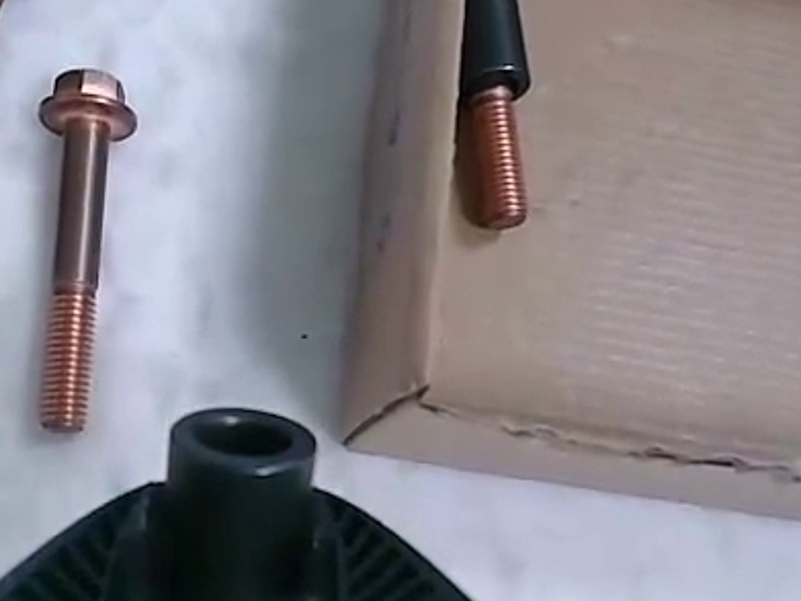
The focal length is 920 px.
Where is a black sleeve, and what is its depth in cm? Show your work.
Position in the image: (236, 483)
Opposite edges: (144, 561), (332, 555)
Size in pixels = sqrt((332 - 144)**2 + (561 - 555)**2) = 188 px
Actual size ~ 2.5 cm
Distance from the camera = focal length * actual size / size in pixels = 920 * 2.5 / 188 = 12.2 cm
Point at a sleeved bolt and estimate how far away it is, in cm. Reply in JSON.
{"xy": [488, 74], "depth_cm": 20.2}
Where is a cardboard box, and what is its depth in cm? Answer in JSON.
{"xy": [724, 210], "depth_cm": 21.8}
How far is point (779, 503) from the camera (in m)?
0.184
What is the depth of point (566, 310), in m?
0.206
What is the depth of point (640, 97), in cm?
22.3
